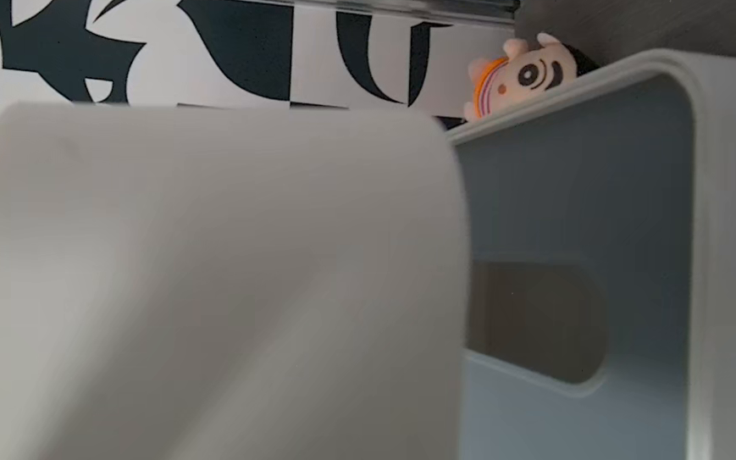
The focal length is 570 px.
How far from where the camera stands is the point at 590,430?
0.16 m

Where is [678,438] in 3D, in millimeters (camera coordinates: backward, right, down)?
(-140, 62, 40)

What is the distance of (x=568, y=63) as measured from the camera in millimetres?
623

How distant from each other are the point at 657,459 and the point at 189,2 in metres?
0.73

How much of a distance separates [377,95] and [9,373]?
0.77m

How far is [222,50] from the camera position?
0.73m

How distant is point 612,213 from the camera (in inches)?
6.37

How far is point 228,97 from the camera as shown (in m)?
0.73

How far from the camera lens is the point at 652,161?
0.498ft

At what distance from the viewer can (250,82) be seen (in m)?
0.75

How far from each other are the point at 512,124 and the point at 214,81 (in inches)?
23.67

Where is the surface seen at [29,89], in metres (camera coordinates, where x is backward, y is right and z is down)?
(-0.649, -0.435, -0.170)

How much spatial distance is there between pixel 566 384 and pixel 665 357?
0.04m

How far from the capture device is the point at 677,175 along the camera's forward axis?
0.474 ft

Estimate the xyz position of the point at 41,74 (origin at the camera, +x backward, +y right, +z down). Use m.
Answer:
(-0.656, -0.421, -0.189)

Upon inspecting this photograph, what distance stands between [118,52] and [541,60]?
1.640 feet

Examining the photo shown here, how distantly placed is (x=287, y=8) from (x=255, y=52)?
0.07 meters

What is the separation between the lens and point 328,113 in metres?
0.08
